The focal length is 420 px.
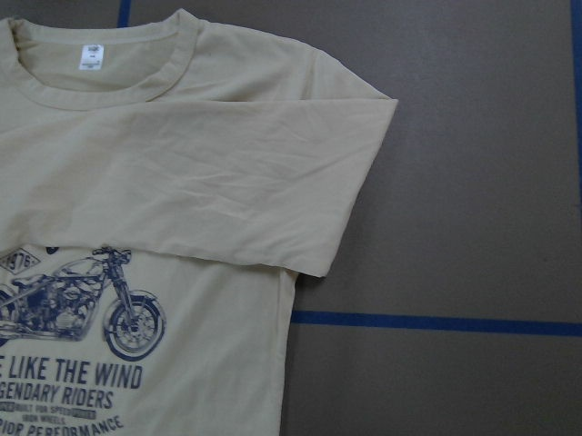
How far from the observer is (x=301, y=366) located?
1.061 ft

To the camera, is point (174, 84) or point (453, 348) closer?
point (453, 348)

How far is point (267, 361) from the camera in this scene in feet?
1.041

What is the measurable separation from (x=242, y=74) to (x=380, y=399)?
28.9 centimetres

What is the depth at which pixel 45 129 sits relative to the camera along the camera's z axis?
371mm

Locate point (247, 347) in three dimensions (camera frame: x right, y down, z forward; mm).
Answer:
(-34, 100, 320)

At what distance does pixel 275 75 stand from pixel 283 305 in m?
0.195

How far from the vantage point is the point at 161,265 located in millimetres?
341

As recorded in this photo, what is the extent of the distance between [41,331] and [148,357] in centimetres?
9.3

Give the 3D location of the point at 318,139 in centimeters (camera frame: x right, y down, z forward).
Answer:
(2.2, -6.4, 34.5)

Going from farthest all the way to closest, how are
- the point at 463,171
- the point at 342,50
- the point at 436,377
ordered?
the point at 342,50 > the point at 463,171 > the point at 436,377

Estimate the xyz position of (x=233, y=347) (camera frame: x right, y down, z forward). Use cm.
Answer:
(-4.5, 10.0, 32.2)

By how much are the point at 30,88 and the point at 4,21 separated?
0.068 m

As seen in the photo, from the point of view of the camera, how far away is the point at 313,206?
1.091 feet

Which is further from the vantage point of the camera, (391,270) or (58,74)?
(58,74)

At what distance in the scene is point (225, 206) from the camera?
34.3cm

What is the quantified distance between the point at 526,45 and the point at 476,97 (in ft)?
0.211

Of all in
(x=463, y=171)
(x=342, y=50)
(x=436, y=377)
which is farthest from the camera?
(x=342, y=50)

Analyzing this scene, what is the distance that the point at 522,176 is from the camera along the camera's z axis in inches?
13.28

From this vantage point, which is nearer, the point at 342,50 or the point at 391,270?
the point at 391,270

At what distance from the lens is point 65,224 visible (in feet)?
1.160

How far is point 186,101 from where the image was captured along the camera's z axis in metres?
0.366

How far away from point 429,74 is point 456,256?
0.156m
